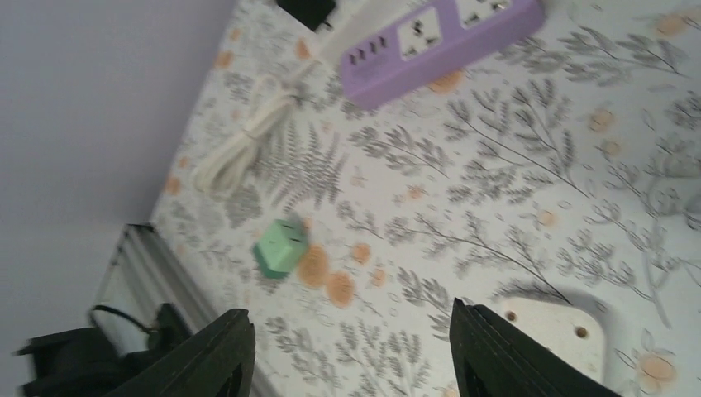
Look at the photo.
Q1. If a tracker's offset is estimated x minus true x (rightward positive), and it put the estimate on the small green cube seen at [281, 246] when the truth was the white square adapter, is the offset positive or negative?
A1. negative

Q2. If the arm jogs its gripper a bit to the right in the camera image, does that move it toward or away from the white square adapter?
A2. toward

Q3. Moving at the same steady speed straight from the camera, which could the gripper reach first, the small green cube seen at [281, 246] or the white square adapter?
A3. the white square adapter

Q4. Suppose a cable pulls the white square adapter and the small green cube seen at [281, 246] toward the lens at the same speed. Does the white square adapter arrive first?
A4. yes

